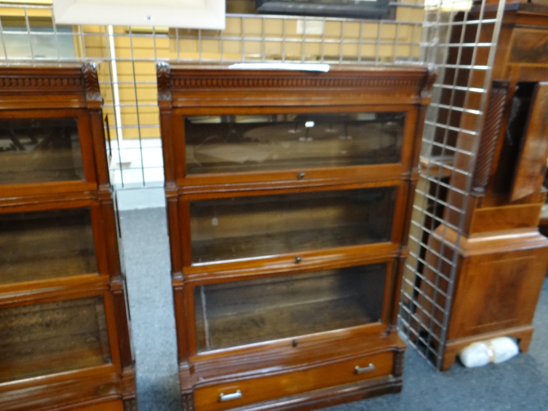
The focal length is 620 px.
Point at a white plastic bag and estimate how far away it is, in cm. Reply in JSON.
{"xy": [489, 352], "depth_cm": 269.1}
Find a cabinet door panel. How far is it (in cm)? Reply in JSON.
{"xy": [291, 140], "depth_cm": 218.0}
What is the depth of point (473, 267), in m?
2.497
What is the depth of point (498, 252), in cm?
250.6
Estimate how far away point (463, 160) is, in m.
2.441
